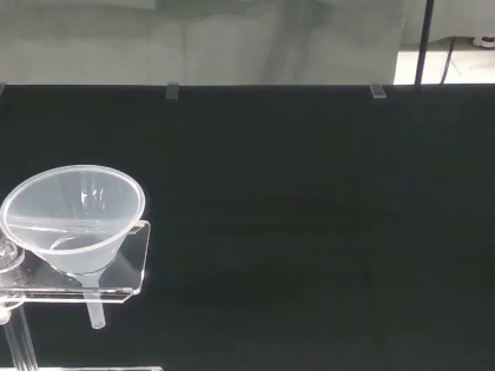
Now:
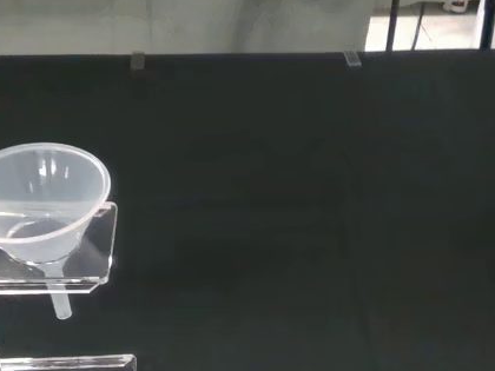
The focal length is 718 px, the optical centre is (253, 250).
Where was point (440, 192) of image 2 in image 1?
[460, 220]
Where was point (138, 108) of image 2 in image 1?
[171, 136]
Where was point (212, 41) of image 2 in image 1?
[244, 73]
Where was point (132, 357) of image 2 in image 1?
[160, 369]
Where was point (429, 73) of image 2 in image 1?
[453, 106]
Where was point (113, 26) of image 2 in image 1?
[150, 58]
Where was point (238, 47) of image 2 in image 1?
[268, 79]
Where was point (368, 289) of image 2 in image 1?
[387, 311]
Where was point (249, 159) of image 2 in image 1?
[276, 185]
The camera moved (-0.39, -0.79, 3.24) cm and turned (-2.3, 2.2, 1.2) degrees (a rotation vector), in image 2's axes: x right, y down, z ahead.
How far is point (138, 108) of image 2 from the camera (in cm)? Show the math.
Match in image 1: (171, 136)
Lens distortion: small
Without the rotation = (171, 136) rotated by (2.3, -2.2, -1.2) degrees = (140, 108)
Shift in x = 140 - 138 = 2 px, too small to triangulate
Depth ≈ 89.6 cm
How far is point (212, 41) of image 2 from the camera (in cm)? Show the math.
Match in image 1: (244, 73)
Lens distortion: small
Without the rotation = (244, 73) rotated by (2.3, -2.2, -1.2) degrees = (212, 42)
Shift in y = 42 - 41 = 1 px, too small to triangulate
Depth ≈ 131.7 cm
